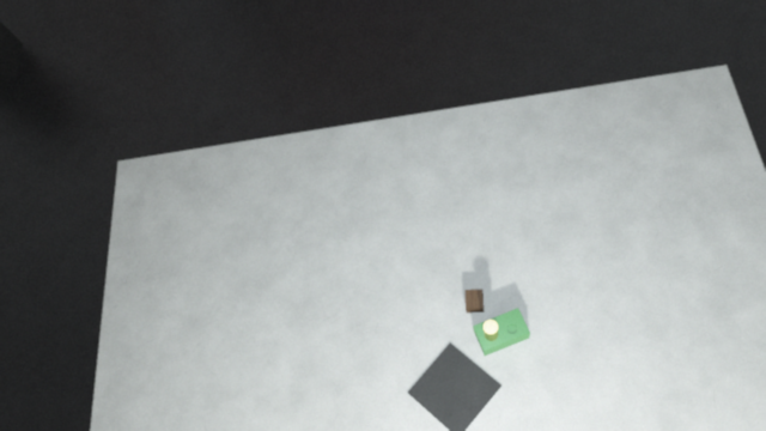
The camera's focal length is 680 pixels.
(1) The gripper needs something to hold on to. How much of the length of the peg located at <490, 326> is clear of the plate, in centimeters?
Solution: 4.3 centimetres
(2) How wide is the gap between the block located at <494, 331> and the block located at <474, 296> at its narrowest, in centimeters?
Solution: 2.3 centimetres
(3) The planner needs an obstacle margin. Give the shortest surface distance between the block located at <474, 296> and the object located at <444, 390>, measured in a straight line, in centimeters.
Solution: 5.6 centimetres
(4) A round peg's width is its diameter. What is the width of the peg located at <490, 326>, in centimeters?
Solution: 2.2 centimetres
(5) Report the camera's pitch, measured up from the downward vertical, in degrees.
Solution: 26 degrees
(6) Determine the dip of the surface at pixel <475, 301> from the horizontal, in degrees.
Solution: 0 degrees
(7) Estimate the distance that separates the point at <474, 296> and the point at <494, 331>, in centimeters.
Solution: 9.5 centimetres
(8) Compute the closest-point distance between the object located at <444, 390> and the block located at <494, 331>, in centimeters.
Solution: 1.8 centimetres
